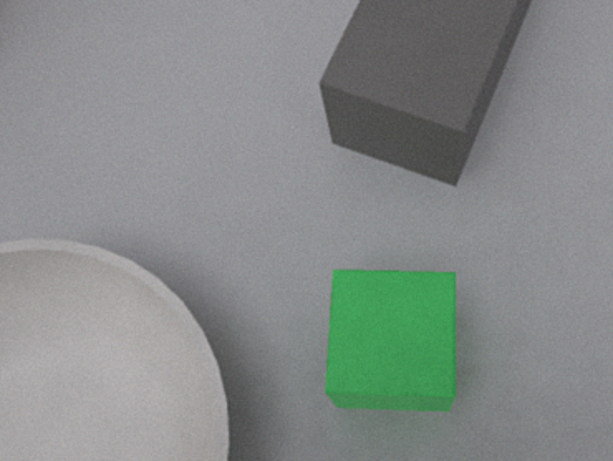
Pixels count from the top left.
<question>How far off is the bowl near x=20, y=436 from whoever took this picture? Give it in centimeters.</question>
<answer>21.3</answer>
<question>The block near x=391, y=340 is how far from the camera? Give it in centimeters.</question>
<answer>17.8</answer>
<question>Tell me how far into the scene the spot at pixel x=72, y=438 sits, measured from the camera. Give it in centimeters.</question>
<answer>21.0</answer>
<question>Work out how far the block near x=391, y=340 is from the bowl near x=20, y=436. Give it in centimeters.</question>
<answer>11.5</answer>
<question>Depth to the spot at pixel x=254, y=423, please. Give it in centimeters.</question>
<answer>20.8</answer>
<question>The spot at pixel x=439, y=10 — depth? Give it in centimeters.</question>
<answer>20.7</answer>
